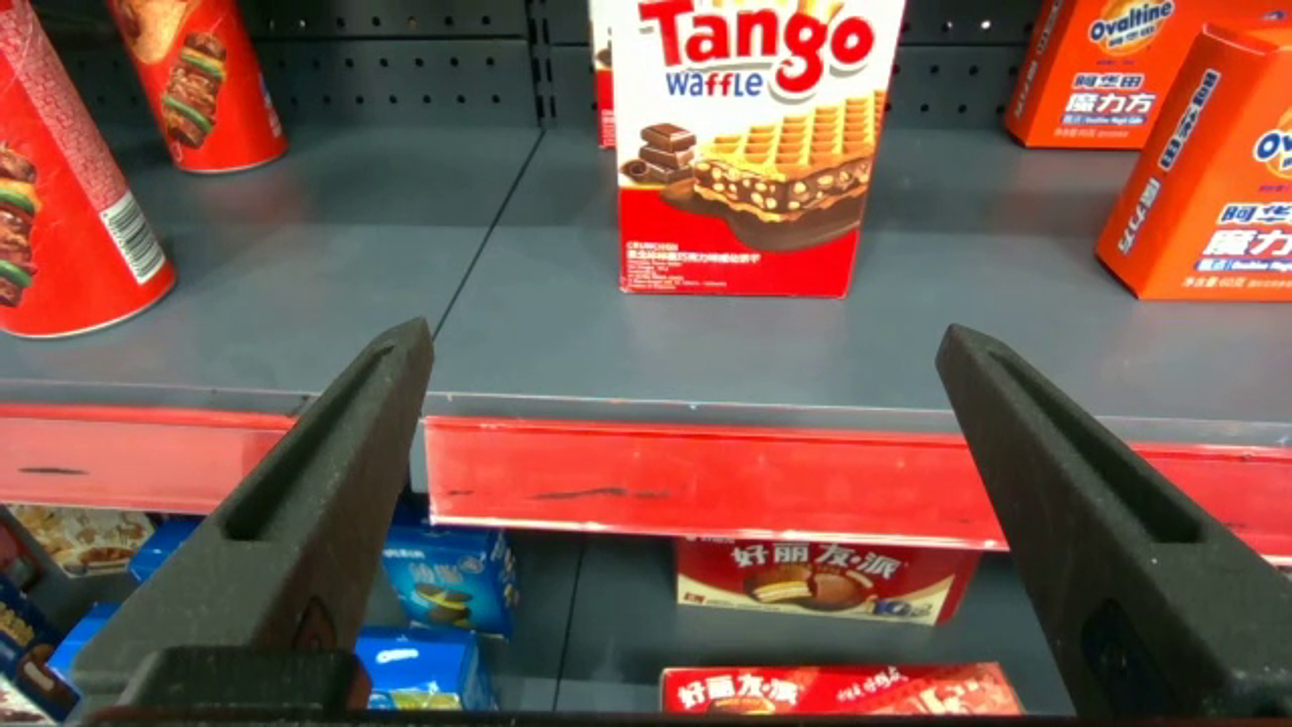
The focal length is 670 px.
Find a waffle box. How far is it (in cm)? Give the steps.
Position in the image: (751, 77)
Opposite edges: (616, 148), (877, 148)
Apparent size = 877 − 616 = 261 px
Actual size ≈ 9.6 cm
Distance = focal length × actual size ÷ apparent size = 670 × 9.6 ÷ 261 = 24.6 cm
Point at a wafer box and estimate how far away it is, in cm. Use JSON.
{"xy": [1111, 43], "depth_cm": 37.2}
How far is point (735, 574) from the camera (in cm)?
59.0
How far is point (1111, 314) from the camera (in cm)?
27.0
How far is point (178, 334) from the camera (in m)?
0.276
